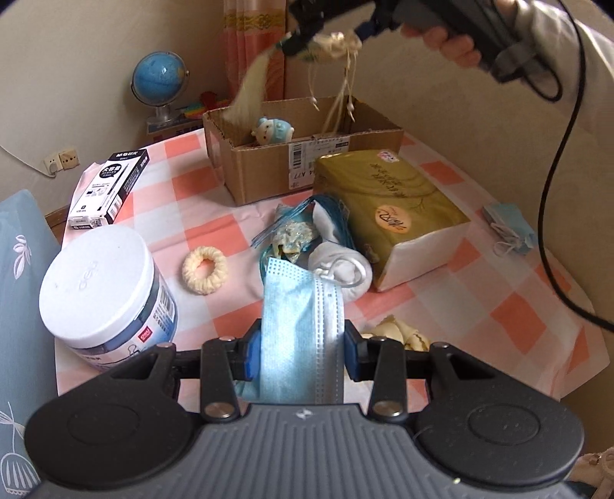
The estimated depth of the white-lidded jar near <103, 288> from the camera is 151 mm.
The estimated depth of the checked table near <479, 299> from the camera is 239 mm.
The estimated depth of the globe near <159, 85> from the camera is 768 mm.
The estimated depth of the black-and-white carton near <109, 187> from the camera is 302 mm.
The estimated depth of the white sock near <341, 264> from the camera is 211 mm.
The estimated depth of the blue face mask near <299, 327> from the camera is 130 mm.
